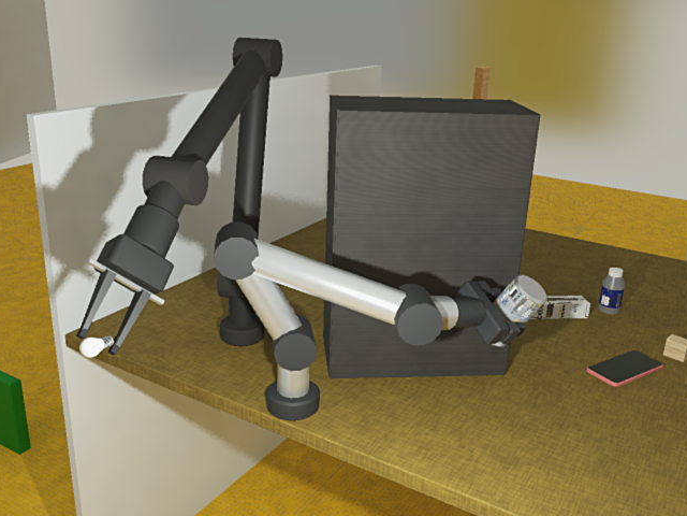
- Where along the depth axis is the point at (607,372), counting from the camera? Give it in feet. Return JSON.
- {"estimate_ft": 4.5}
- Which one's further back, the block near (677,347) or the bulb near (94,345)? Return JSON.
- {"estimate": "block"}
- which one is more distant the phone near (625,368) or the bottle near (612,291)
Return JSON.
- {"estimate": "bottle"}
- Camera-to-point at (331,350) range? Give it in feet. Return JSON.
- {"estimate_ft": 4.3}
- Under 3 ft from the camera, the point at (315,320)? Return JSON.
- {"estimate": false}
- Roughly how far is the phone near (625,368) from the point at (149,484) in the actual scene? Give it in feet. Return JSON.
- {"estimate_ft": 3.9}
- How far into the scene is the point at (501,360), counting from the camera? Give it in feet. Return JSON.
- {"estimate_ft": 4.4}
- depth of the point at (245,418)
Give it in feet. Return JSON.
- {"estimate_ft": 4.1}
